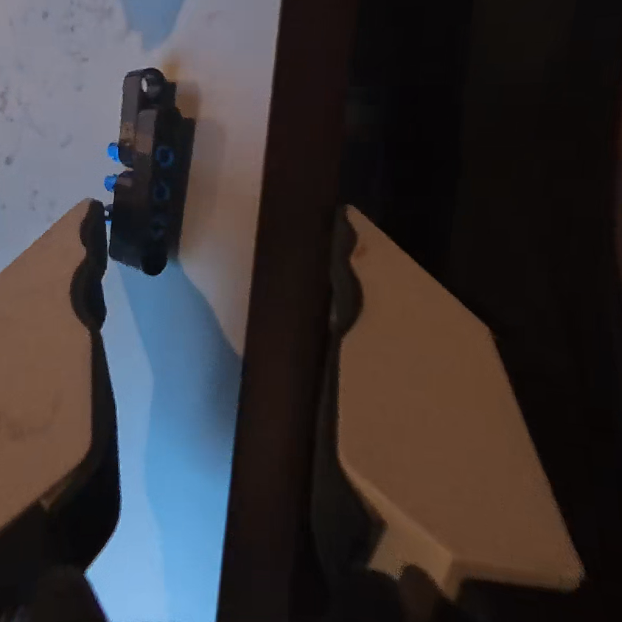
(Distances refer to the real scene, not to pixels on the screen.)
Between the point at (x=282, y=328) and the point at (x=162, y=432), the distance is 1.6 inches.
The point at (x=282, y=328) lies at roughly 5.3 inches from the camera.
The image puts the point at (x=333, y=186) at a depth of 5.4 inches.
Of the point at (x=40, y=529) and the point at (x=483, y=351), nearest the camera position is the point at (x=40, y=529).
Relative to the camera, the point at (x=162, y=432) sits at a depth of 5.7 inches.
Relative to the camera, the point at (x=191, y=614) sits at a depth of 5.6 inches.
